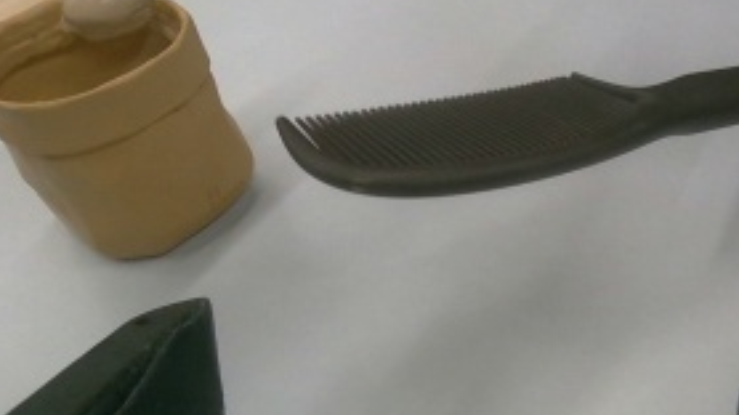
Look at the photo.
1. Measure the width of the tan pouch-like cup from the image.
approximately 3 inches
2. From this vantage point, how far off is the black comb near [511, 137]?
approximately 6 inches
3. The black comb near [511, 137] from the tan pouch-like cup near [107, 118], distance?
approximately 5 inches
